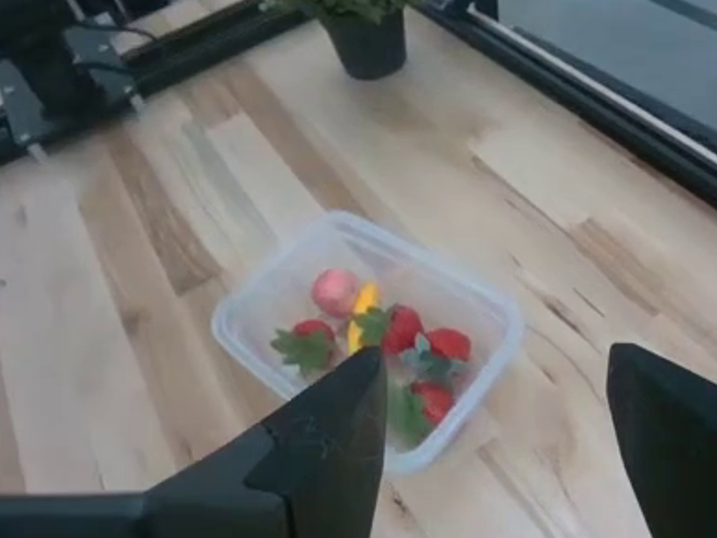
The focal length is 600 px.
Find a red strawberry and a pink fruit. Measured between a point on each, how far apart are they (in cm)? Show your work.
Red strawberry: at (449, 342), depth ≈ 36.9 cm
Pink fruit: at (338, 284), depth ≈ 40.9 cm
Gap across the image ≈ 8.2 cm
Depth gap = 40.9 - 36.9 = 4.0 cm
Total distance = sqrt(gap across the image^2 + depth gap^2) = sqrt(8.2^2 + 4.0^2) = 9.1 cm
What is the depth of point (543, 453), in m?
0.35
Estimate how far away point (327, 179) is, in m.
0.52
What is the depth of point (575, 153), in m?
0.50
